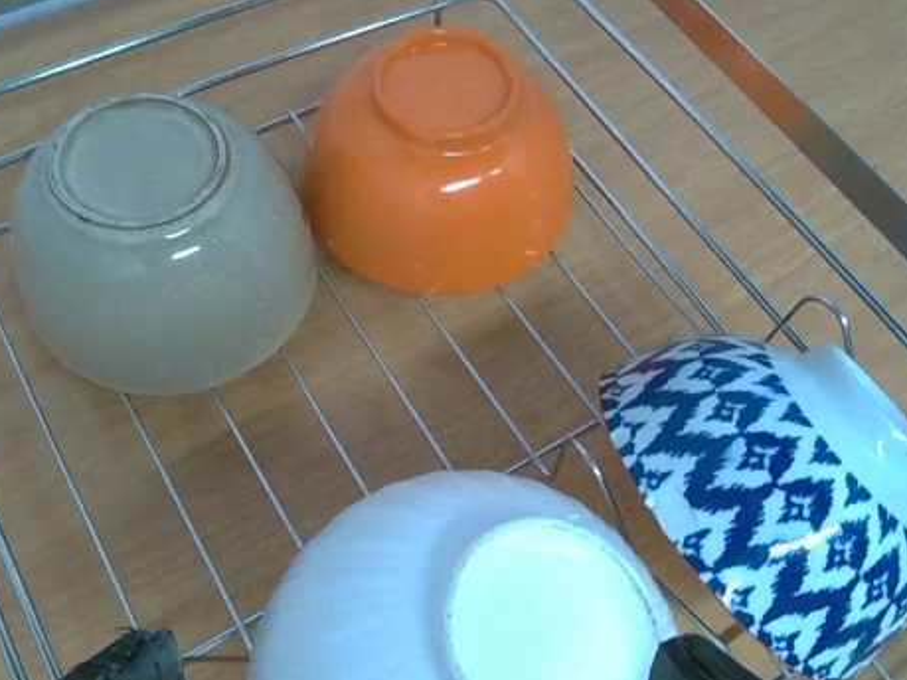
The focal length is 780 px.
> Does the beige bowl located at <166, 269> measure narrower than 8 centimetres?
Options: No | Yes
No
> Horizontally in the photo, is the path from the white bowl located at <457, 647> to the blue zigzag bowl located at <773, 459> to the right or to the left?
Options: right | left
right
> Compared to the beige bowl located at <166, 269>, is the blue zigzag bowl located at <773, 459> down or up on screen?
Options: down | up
down
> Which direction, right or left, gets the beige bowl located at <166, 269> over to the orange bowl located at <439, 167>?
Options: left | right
right
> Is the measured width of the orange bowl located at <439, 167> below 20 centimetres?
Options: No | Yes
Yes
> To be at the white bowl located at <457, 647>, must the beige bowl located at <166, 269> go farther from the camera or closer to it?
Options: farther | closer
closer
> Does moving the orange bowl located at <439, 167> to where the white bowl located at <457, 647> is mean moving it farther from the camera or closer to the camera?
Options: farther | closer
closer
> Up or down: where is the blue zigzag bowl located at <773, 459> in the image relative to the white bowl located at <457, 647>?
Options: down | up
up
